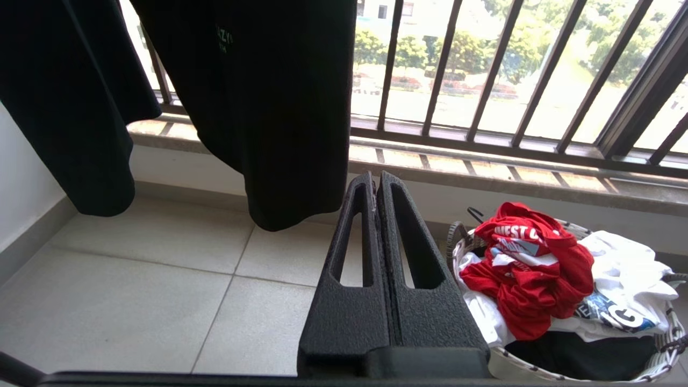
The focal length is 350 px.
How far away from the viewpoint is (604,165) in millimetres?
963

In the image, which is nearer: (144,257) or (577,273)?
(577,273)

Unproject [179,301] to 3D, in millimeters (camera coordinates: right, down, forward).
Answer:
(-444, 279, 936)

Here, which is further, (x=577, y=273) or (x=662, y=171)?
(x=662, y=171)

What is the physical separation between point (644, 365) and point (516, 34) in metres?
0.72

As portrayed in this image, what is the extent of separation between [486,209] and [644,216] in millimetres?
427

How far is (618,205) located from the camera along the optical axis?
0.95m

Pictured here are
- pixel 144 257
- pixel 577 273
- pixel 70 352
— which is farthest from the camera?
pixel 144 257

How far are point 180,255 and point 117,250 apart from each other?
0.19 m

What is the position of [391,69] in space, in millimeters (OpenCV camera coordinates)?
(120, -325, 879)

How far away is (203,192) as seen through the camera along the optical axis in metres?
1.14

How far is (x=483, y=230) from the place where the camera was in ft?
2.27

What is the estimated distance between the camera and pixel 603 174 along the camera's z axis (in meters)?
0.98

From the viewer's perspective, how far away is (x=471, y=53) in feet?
2.85

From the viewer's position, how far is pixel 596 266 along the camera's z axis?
658 mm

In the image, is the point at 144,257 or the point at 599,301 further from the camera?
the point at 144,257

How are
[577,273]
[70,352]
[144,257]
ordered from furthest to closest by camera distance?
1. [144,257]
2. [70,352]
3. [577,273]

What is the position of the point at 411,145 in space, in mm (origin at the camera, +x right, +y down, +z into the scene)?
(195, -150, 1008)

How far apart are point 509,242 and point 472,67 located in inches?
20.10

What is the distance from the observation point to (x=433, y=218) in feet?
3.58

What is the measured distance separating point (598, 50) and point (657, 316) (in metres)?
0.61

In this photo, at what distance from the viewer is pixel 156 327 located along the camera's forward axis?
87.9cm

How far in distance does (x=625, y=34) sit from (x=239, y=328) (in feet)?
3.76
